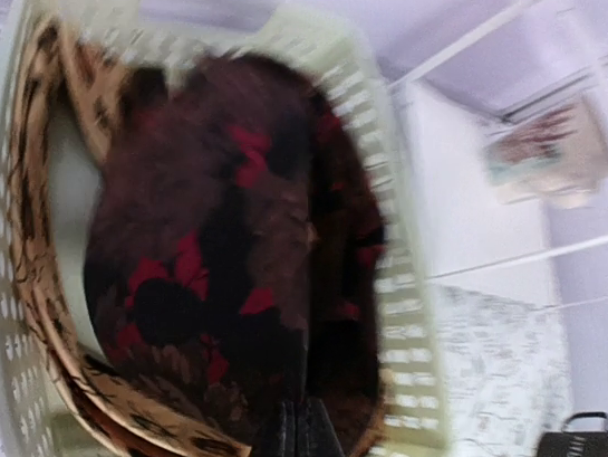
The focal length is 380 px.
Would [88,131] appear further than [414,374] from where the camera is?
No

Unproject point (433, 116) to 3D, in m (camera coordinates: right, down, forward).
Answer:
(0.128, -0.109, 0.350)

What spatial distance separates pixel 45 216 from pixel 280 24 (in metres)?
0.18

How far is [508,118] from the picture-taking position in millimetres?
604

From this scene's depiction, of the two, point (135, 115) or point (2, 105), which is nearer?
point (2, 105)

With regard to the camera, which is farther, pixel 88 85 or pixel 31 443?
pixel 88 85

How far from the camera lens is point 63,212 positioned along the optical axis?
180 millimetres

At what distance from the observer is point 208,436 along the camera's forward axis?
0.17 metres

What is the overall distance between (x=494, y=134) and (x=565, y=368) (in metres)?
0.40

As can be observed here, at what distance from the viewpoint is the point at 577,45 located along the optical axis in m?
0.19

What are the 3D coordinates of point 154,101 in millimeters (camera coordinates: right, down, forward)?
(-89, -76, 207)

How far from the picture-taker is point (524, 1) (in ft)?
0.76

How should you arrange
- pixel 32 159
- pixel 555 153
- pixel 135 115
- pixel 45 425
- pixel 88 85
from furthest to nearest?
pixel 555 153 > pixel 135 115 > pixel 88 85 > pixel 32 159 > pixel 45 425

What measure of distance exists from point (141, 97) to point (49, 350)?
0.493ft

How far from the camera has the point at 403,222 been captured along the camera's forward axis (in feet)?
0.70

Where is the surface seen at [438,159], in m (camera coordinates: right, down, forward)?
(0.125, -0.064, 0.334)

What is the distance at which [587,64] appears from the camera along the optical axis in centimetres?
18.4

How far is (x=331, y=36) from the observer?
235mm

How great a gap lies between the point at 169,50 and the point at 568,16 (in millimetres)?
277

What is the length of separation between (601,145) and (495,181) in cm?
12.8

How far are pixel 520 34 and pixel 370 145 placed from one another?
12.99 inches

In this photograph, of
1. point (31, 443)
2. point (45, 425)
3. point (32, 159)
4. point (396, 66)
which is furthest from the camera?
point (396, 66)

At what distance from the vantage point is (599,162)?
10.55 inches
